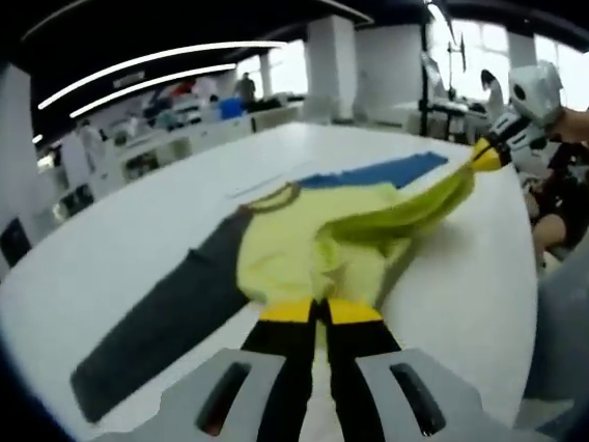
Give an estimate of the distance between pixel (261,175) and pixel (286,31).
A: 10.30 m
B: 5.21 m
C: 1.34 m
D: 2.64 m
-> B
Could you estimate how far pixel (296,27) is from the camera?
A: 3.48 m
B: 5.01 m
-> A
Tell me: pixel (145,168) or pixel (261,175), which is nearer the camera?
A: pixel (261,175)
B: pixel (145,168)
-> A
